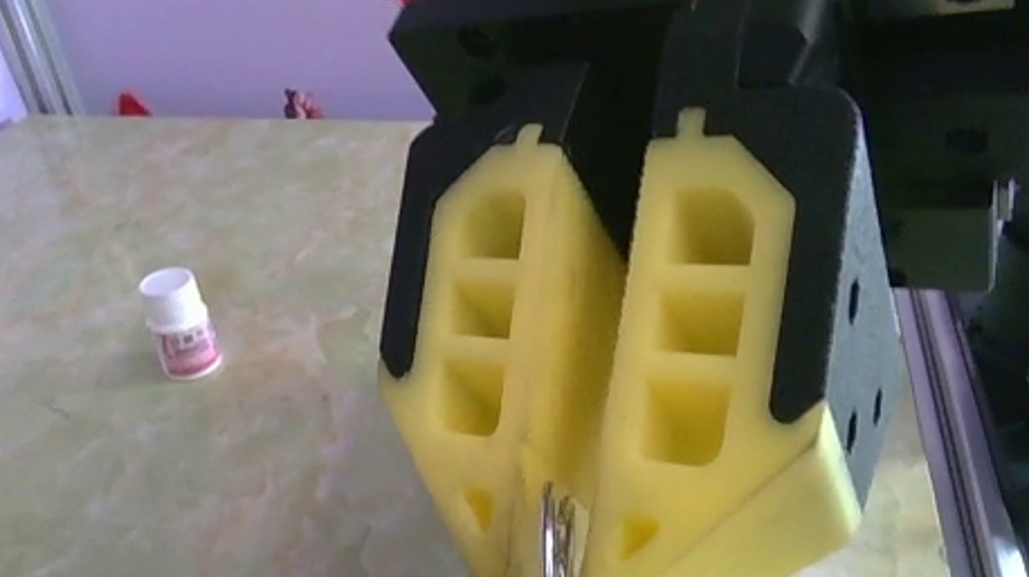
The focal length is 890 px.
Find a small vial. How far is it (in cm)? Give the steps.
Pixel: (176, 315)
Edge pixels: (160, 269), (197, 375)
Span in the image = √((197 - 160)² + (375 - 269)²) = 112 px
True span ≈ 5.6 cm
Distance = focal length × true span / span in the image = 890 × 5.6 / 112 = 44.5 cm
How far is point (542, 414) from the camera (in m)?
0.114
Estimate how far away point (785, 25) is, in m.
0.108
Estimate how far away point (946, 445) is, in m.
0.370
